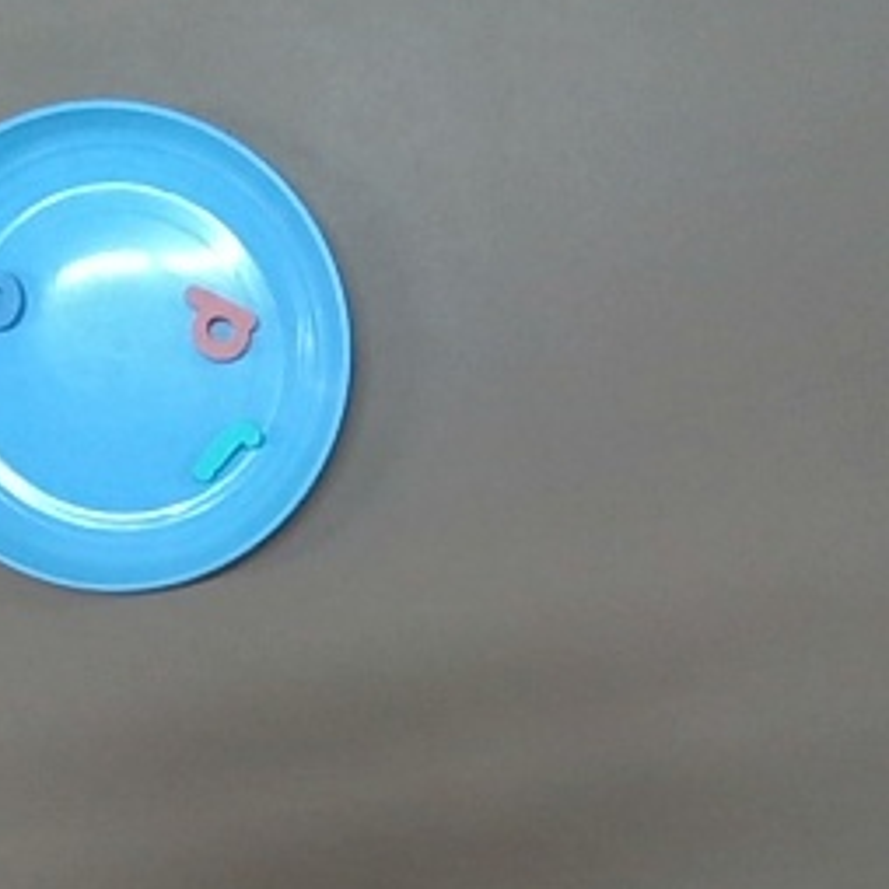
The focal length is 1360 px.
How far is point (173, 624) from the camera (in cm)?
59.6
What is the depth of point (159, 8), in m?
0.554
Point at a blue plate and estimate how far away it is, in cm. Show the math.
Pixel: (106, 306)
Edge pixels: (108, 103), (108, 589)
Apparent size = 589 − 103 = 486 px
Actual size ≈ 19.8 cm
Depth = focal length × actual size ÷ apparent size = 1360 × 19.8 ÷ 486 = 55.4 cm
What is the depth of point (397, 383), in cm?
57.8
